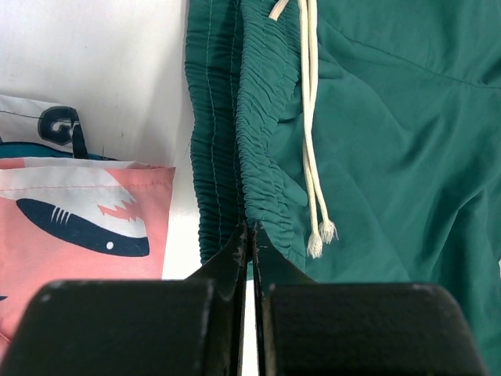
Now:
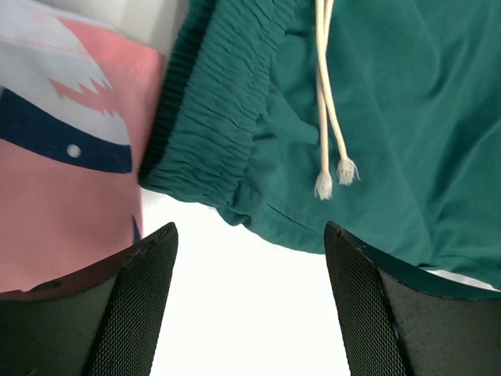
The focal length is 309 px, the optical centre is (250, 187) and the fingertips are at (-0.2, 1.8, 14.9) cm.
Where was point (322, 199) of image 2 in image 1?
[314, 257]
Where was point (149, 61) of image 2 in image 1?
[163, 177]
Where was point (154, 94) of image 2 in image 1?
[168, 197]
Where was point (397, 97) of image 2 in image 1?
[369, 167]
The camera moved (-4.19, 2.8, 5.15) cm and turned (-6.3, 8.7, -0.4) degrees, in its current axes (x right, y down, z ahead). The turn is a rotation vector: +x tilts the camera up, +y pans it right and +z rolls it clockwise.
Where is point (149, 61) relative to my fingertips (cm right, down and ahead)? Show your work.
In image 1: (163, 177)
Lens distortion: small
Without the rotation = (163, 177) rotated by (6.3, -8.7, 0.4) degrees = (109, 140)
Shift in y = 140 − 61 = 79 px
Pixels from centre = 140 − 187 = -47 px
Depth = (focal length × move down − pixels from centre × move ahead) ÷ shift = (309 × 2.8 − (-47) × 5.15) ÷ 79 = (865.2 − (-242.05)) ÷ 79 = 1107.25 ÷ 79 = 14.0 cm
Right of the camera = (x − centre x) × depth ÷ focal length = (149 − 250) × 14.0 ÷ 309 = -4.6 cm
Down from the camera = (y − centre y) × depth ÷ focal length = (61 − 187) × 14.0 ÷ 309 = -5.7 cm
Offset = (right, down, depth) − fingertips = (-4.6, -5.7, 14.0) − (-0.2, 1.8, 14.9) = (-4.4, -7.5, -0.9) cm
Between the fingers? no
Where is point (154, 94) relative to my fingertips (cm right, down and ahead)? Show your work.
In image 1: (168, 197)
Lens distortion: small
Without the rotation = (168, 197) rotated by (6.3, -8.7, 0.4) degrees = (115, 162)
Shift in y = 162 − 94 = 68 px
Pixels from centre = 162 − 187 = -25 px
Depth = (focal length × move down − pixels from centre × move ahead) ÷ shift = (309 × 2.8 − (-25) × 5.15) ÷ 68 = (865.2 − (-128.75)) ÷ 68 = 993.95 ÷ 68 = 14.6 cm
Right of the camera = (x − centre x) × depth ÷ focal length = (154 − 250) × 14.6 ÷ 309 = -4.5 cm
Down from the camera = (y − centre y) × depth ÷ focal length = (94 − 187) × 14.6 ÷ 309 = -4.4 cm
Offset = (right, down, depth) − fingertips = (-4.5, -4.4, 14.6) − (-0.2, 1.8, 14.9) = (-4.3, -6.2, -0.3) cm
Between the fingers? no
